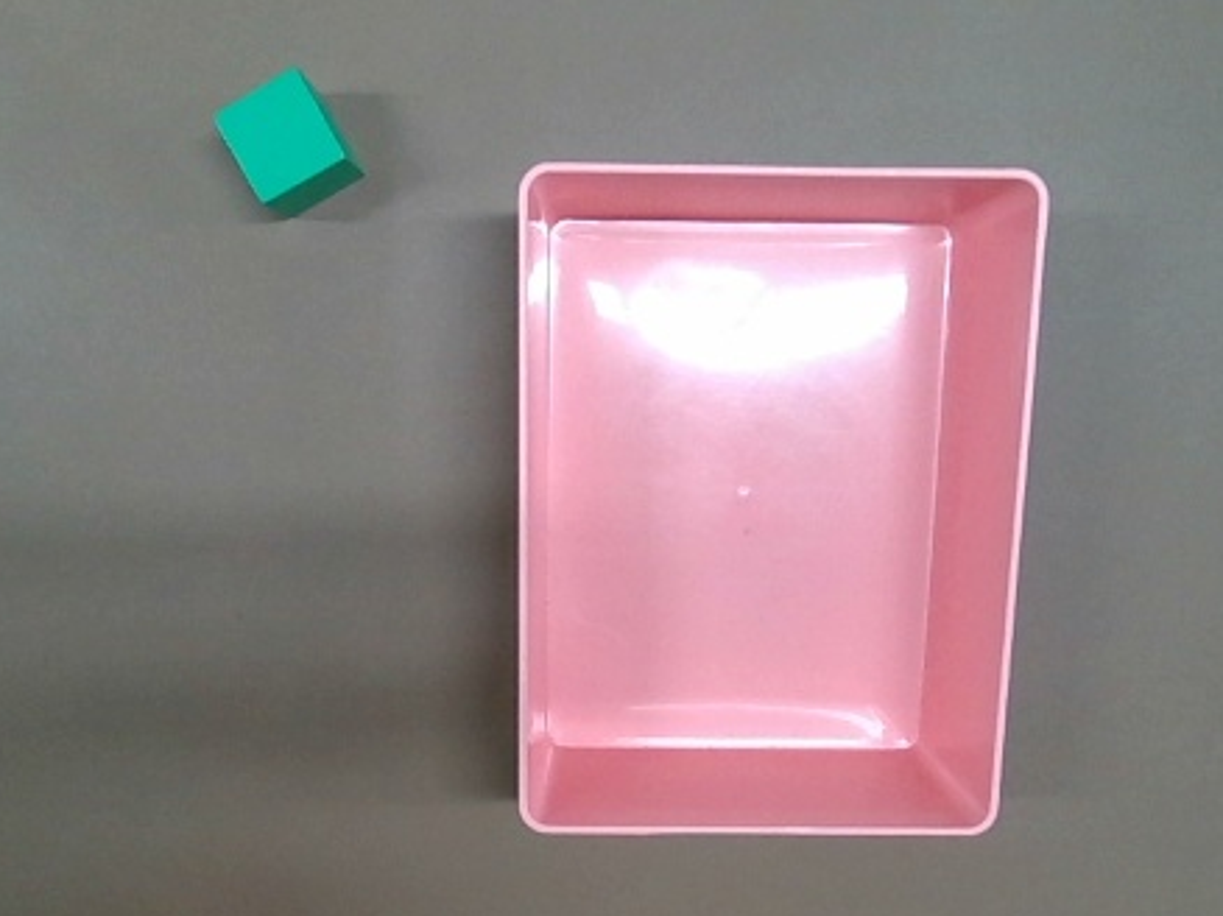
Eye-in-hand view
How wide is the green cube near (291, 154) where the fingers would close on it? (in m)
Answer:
It measures about 0.050 metres.
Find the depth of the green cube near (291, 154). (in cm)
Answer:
Its depth is about 53.3 centimetres.
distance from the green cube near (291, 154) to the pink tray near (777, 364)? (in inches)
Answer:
approx 10.8 inches
